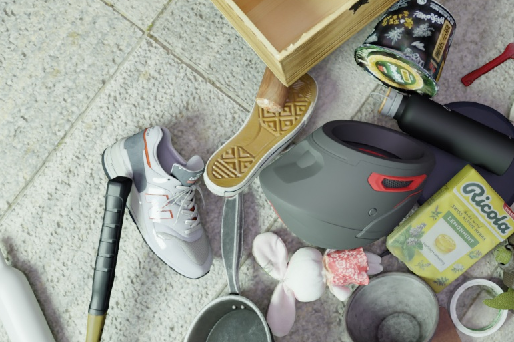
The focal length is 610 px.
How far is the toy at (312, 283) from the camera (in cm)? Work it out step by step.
Edge pixels: (255, 260), (381, 260)
Actual size parallel to the image plane ~ 19.2 cm
Apparent size = 381 - 255 = 126 px
Depth = focal length * actual size / apparent size = 610 * 19.2 / 126 = 93.0 cm
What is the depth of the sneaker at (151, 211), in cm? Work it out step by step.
Edge pixels: (128, 136), (209, 271)
Actual size parallel to the image plane ~ 22.8 cm
Apparent size = sqrt((209 - 128)**2 + (271 - 136)**2) = 157 px
Depth = focal length * actual size / apparent size = 610 * 22.8 / 157 = 88.6 cm
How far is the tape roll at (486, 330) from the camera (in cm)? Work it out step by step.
Edge pixels: (449, 311), (508, 311)
Actual size parallel to the image plane ~ 9.6 cm
Apparent size = 508 - 449 = 59 px
Depth = focal length * actual size / apparent size = 610 * 9.6 / 59 = 99.3 cm
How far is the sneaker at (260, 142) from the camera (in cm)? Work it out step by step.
Edge pixels: (312, 77), (212, 192)
Actual size parallel to the image plane ~ 23.0 cm
Apparent size = sqrt((312 - 212)**2 + (192 - 77)**2) = 152 px
Depth = focal length * actual size / apparent size = 610 * 23.0 / 152 = 92.3 cm
